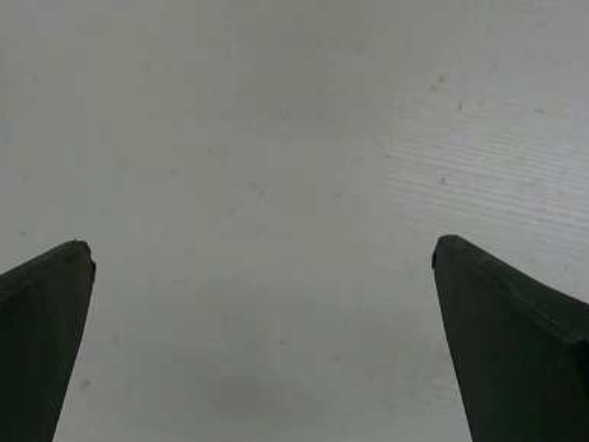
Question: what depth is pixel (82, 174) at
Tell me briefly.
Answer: Approximately 0.377 m.

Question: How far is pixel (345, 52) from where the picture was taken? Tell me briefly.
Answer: Close to 0.351 m.

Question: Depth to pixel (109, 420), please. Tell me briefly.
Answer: It's about 0.366 m away.

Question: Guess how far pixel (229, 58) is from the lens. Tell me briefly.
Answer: That's 0.363 m.

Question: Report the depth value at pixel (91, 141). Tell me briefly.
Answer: 0.376 m, roughly.

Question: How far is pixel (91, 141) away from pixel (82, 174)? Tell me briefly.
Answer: Around 0.022 m.

